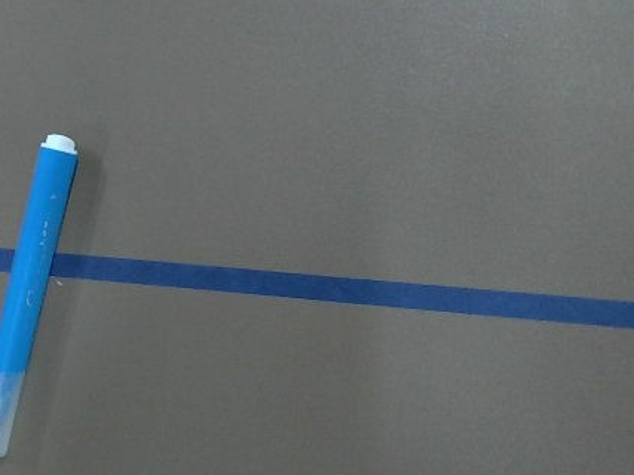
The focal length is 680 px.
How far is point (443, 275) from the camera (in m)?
0.267
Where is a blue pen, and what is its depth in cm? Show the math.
Position in the image: (57, 159)
Edges: (6, 293), (42, 302)
Span in the image = √((42 - 6)² + (302 - 293)²) = 37 px
Real span ≈ 1.5 cm
Distance = focal length · real span / span in the image = 680 · 1.5 / 37 = 27.6 cm
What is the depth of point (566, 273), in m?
0.261
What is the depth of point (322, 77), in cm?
27.7
